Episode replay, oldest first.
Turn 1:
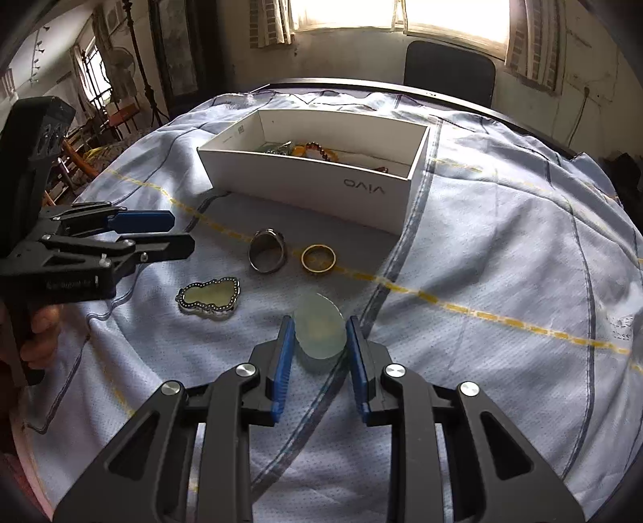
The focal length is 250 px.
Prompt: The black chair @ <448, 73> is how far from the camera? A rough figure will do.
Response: 74 cm.

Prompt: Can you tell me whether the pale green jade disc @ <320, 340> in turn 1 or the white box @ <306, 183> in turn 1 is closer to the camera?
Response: The pale green jade disc.

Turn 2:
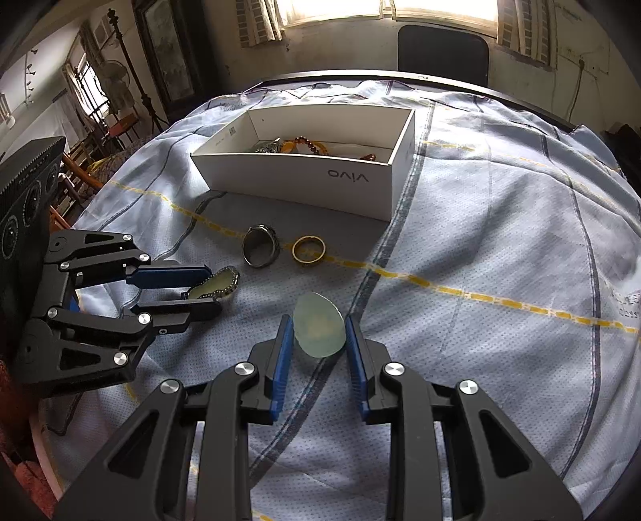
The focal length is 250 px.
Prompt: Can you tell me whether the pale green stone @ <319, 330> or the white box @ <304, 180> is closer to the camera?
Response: The pale green stone.

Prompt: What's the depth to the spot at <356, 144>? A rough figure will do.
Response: 22 cm.

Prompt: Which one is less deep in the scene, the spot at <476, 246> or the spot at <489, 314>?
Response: The spot at <489, 314>.

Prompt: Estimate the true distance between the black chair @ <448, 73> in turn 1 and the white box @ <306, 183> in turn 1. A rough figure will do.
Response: 114 cm.

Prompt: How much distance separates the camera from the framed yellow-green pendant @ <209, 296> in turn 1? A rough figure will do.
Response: 14 cm.

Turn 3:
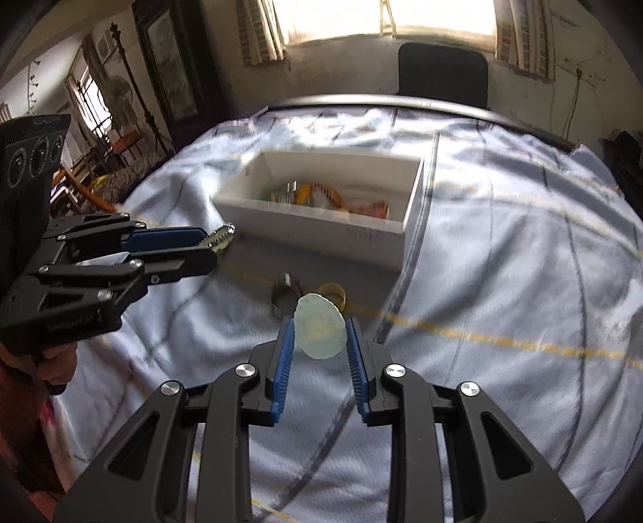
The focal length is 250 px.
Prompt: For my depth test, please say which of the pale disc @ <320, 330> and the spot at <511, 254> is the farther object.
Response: The spot at <511, 254>.

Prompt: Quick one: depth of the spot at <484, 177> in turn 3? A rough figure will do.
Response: 23 cm.

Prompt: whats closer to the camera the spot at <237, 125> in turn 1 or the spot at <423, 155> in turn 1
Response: The spot at <423, 155> in turn 1.

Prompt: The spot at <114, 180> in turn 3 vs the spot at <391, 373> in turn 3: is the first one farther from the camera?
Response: Yes.

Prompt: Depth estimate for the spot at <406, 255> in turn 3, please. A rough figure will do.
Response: 18 cm.

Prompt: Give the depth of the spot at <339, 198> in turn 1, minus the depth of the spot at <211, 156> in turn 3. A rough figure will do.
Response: -25 cm.

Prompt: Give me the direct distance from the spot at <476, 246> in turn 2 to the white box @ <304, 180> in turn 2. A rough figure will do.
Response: 12 cm.

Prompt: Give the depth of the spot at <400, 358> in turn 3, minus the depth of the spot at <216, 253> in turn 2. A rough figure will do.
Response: -3 cm.

